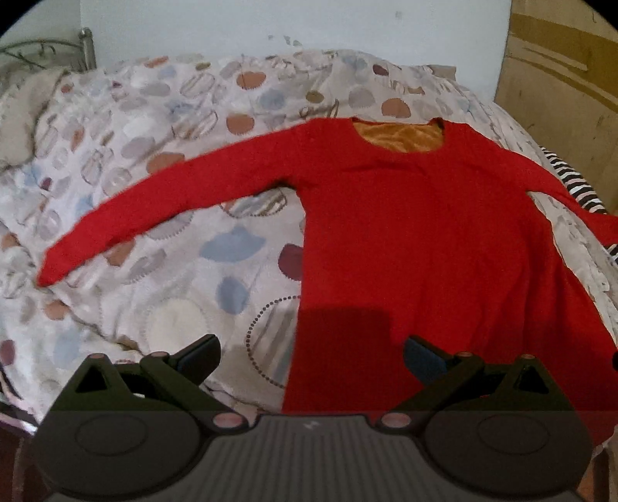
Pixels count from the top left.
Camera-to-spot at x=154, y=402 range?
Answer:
2.4 inches.
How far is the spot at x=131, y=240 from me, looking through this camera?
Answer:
11.9 inches.
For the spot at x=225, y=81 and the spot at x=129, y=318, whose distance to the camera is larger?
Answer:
The spot at x=225, y=81.
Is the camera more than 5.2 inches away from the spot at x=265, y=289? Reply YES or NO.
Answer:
YES.
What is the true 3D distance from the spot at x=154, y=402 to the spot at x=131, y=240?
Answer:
12.2 inches.
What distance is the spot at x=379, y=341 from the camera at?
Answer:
8.4 inches.
